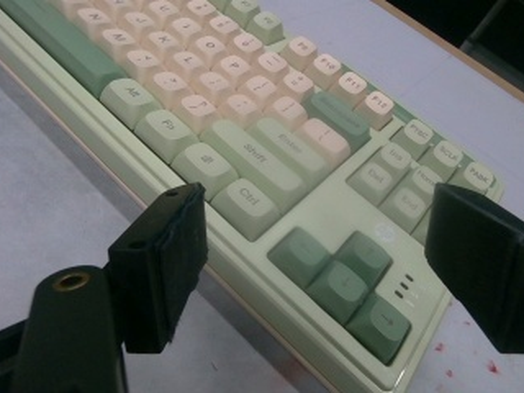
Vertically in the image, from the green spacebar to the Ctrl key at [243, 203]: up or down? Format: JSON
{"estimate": "down"}

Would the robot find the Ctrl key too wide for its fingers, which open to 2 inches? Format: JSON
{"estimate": false}

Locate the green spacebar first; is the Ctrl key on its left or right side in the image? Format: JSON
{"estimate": "right"}

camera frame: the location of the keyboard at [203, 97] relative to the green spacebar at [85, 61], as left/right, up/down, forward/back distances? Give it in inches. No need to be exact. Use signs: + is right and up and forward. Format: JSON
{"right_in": 2, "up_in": 0, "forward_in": 1}

